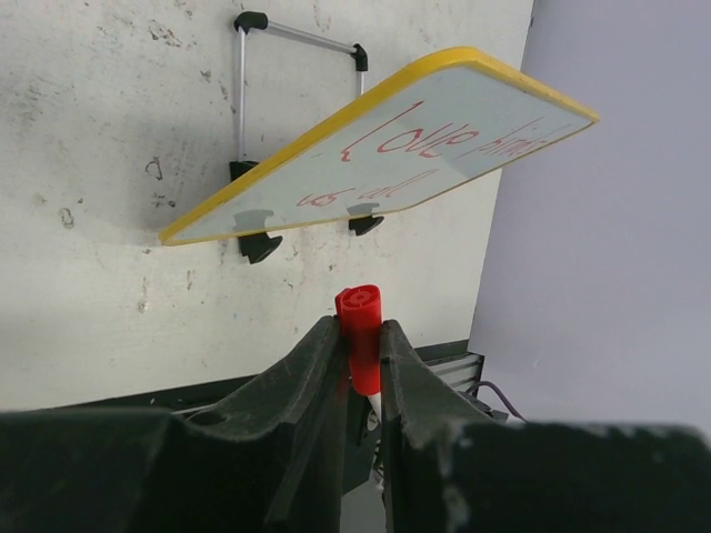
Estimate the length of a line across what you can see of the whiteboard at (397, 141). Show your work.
Actual span ≈ 22.2 cm
Endpoints: (168, 245), (533, 80)
Apparent span = √((533 − 168)² + (245 − 80)²) = 401 px
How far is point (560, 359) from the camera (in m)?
0.829
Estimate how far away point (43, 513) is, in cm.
3.1
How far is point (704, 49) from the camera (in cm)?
75.6
